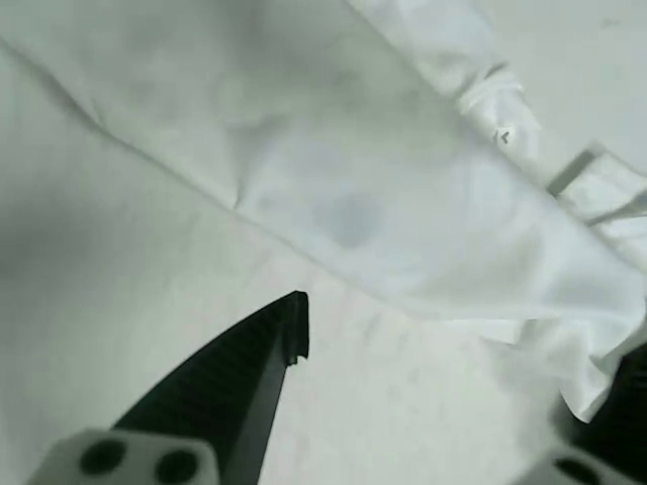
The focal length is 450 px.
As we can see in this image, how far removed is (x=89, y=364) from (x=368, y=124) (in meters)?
0.166

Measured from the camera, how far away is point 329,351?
0.221m

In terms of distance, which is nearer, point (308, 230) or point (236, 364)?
point (236, 364)

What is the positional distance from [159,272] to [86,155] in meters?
0.058

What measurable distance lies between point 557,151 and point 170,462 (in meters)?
0.217

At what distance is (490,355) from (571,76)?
14.2 centimetres

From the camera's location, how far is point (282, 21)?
0.197 m

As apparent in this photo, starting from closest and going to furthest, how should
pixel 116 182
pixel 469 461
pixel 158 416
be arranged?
pixel 158 416, pixel 116 182, pixel 469 461

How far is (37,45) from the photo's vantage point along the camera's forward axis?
0.185 metres

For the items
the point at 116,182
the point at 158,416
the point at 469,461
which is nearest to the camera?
the point at 158,416

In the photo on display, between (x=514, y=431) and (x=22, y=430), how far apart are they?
0.782 feet

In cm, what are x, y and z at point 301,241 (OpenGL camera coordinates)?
(-1.5, 0.0, -21.1)

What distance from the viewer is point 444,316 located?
8.91 inches

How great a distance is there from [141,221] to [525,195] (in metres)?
0.180

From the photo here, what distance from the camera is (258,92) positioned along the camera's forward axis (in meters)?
0.199

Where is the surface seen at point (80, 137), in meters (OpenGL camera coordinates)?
(-0.107, 0.044, -0.192)

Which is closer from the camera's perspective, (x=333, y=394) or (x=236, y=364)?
(x=236, y=364)

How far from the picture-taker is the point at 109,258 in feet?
0.658

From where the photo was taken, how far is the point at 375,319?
22.2cm

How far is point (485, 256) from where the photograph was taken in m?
0.224

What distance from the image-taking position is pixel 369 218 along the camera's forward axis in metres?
0.214

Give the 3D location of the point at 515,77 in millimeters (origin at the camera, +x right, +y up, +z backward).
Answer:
(85, 78, -215)

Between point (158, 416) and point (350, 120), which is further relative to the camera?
point (350, 120)
